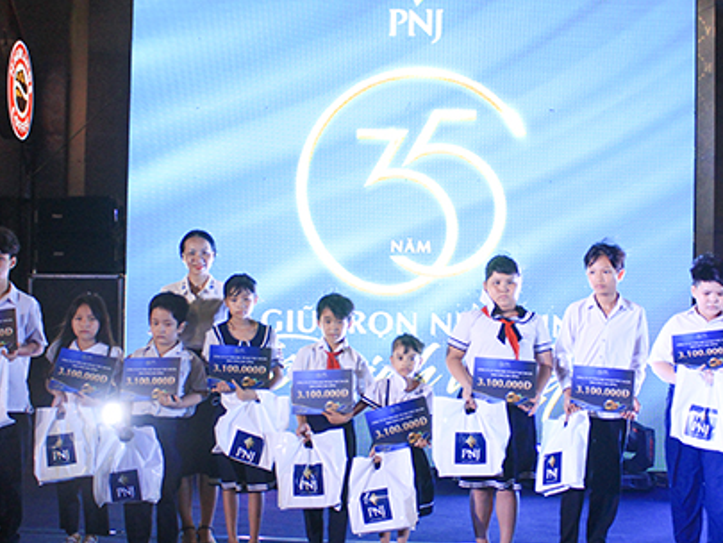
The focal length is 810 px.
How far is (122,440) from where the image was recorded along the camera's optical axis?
3.98 metres

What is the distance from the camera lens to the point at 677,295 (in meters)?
5.82

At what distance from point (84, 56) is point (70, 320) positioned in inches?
163

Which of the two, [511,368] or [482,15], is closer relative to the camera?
[511,368]

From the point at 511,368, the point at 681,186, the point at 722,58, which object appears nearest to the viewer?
the point at 511,368

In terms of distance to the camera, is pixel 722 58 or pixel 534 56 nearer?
pixel 534 56

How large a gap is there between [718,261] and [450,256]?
7.95 feet

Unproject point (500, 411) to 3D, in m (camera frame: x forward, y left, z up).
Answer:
(3.84, -0.66, -0.67)

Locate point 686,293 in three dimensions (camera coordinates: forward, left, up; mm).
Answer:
(5805, -2379, -164)

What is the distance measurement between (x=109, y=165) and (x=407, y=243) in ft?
9.91

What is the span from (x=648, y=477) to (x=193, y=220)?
12.6 ft

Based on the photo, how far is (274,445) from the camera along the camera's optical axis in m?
4.00

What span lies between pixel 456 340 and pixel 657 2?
348cm

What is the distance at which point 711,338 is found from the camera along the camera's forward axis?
3.68 meters

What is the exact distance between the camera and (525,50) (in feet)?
19.7

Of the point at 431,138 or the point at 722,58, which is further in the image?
the point at 722,58

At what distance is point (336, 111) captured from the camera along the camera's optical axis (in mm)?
6134

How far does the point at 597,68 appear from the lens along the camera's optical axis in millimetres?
5937

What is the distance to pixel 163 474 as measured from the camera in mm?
4020

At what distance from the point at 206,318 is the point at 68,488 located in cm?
107

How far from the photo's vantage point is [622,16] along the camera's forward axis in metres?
5.93

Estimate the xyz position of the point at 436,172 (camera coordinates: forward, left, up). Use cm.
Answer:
(601, -56, 74)

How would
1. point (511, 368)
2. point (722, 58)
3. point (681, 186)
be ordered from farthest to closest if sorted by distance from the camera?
point (722, 58)
point (681, 186)
point (511, 368)
